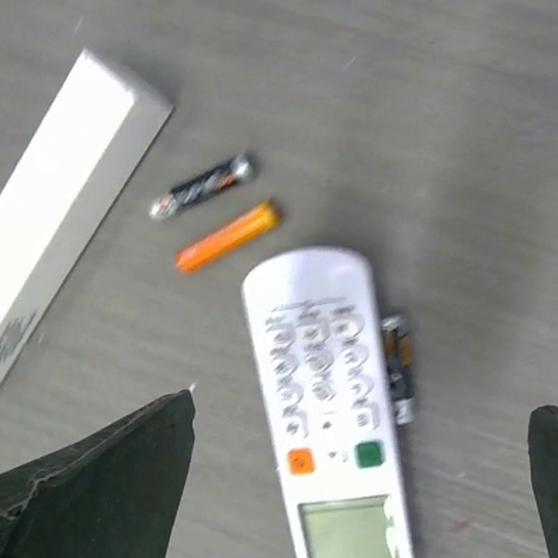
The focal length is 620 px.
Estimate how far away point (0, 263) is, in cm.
22.7
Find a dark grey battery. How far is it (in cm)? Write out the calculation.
Location: (398, 334)
Edge pixels: (395, 315), (404, 425)
Apparent size = sqrt((404 - 395)^2 + (425 - 315)^2) = 110 px
Physical size: about 4.3 cm
Depth = focal length * physical size / apparent size = 620 * 4.3 / 110 = 24.2 cm
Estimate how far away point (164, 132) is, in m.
0.237
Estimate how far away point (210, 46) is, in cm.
22.8
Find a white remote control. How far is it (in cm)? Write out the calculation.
Location: (310, 288)
Edge pixels: (272, 443), (393, 421)
Apparent size = sqrt((393 - 272)^2 + (443 - 421)^2) = 123 px
Physical size: about 4.7 cm
Depth = focal length * physical size / apparent size = 620 * 4.7 / 123 = 23.7 cm
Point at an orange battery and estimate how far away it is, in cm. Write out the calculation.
Location: (254, 221)
Edge pixels: (177, 267), (276, 210)
Apparent size = sqrt((276 - 177)^2 + (267 - 210)^2) = 114 px
Physical size: about 4.5 cm
Depth = focal length * physical size / apparent size = 620 * 4.5 / 114 = 24.5 cm
